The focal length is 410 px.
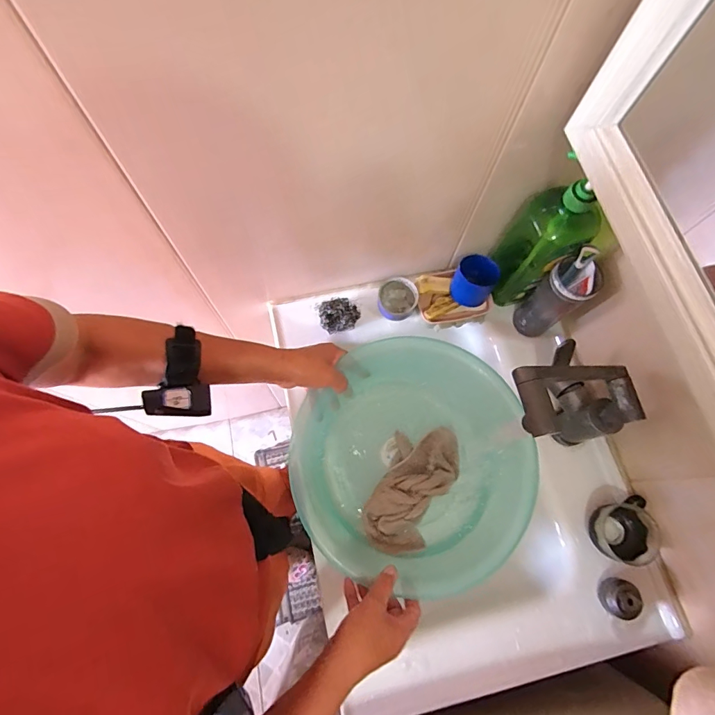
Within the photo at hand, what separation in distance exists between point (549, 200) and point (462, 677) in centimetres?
63.2

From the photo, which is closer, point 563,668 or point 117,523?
point 117,523

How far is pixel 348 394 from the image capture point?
63.4 cm

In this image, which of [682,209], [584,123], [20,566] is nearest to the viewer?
[20,566]

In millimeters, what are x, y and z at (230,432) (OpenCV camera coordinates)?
(-424, 248, 1380)

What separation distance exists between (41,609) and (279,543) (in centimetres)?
30.6

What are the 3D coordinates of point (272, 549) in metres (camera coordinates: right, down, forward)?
(-0.095, 0.215, 0.465)

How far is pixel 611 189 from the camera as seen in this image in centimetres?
40.4

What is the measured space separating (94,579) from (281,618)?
119.7 cm

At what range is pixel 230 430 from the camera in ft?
4.53

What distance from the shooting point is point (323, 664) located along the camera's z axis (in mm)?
398

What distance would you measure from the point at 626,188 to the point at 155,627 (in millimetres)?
503

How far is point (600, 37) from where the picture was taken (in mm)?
372

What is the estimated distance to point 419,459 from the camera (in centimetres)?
60.7

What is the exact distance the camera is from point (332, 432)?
2.023 ft

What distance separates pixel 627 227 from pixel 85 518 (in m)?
0.48

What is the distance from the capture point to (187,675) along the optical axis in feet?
0.85

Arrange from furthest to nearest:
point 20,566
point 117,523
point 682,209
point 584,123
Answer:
point 682,209 > point 584,123 > point 117,523 > point 20,566

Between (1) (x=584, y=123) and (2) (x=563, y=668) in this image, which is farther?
(2) (x=563, y=668)

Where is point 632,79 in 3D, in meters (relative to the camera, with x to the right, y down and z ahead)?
(0.229, -0.232, 0.346)

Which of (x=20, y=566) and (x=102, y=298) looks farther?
(x=102, y=298)

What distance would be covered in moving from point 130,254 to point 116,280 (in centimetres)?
4.1

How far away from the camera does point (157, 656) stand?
0.765 ft
